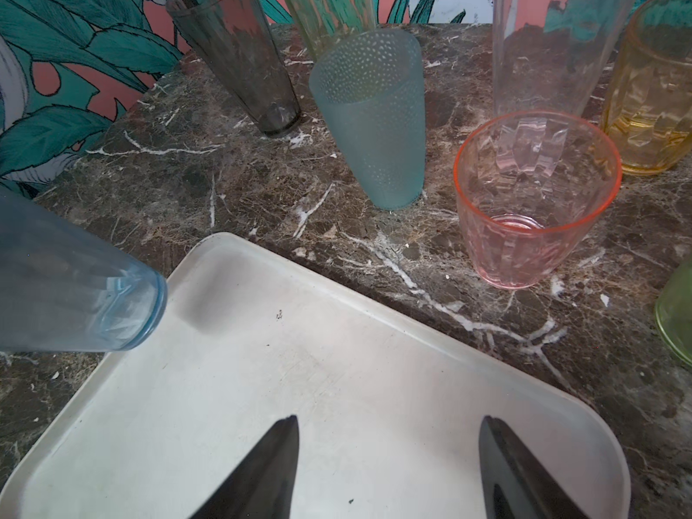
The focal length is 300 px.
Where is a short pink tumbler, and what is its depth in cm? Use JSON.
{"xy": [536, 166], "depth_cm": 20.1}
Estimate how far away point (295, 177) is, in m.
0.341
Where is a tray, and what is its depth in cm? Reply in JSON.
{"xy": [266, 345], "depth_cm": 24.8}
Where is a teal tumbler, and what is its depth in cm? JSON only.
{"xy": [388, 97], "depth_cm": 18.4}
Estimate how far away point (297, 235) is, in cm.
30.0
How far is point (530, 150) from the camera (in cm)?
19.3
